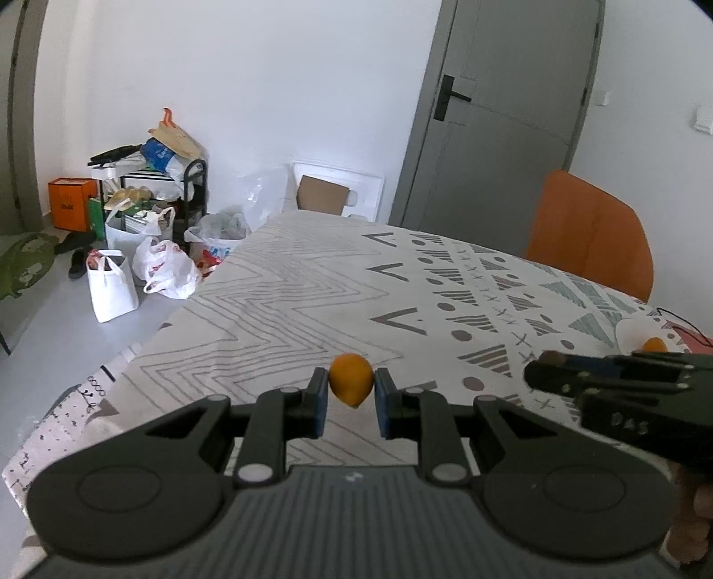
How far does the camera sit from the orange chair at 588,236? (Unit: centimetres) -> 69.7
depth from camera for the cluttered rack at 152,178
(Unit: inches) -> 55.6
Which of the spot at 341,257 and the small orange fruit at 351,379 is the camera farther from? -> spot at 341,257
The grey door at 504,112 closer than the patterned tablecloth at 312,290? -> Nope.
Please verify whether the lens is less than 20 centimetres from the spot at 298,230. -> Nope.
